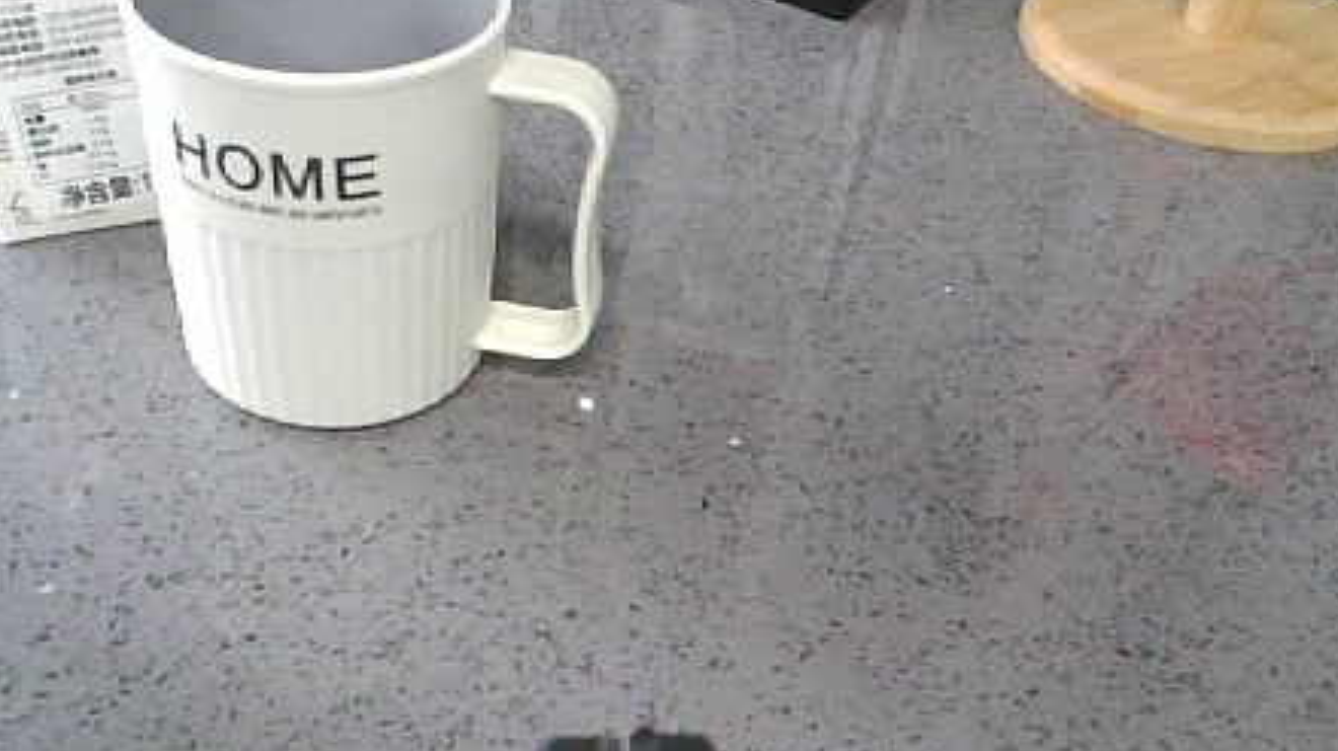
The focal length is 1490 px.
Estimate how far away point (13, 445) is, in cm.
35.0
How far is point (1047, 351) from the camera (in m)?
0.41
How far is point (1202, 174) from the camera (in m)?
0.48
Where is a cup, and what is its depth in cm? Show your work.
Location: (375, 323)
Opposite edges: (159, 197), (616, 108)
Size in pixels = sqrt((616 - 159)**2 + (197 - 108)**2) = 466 px
True size ~ 10.3 cm
Distance = focal length * true size / size in pixels = 1490 * 10.3 / 466 = 32.9 cm
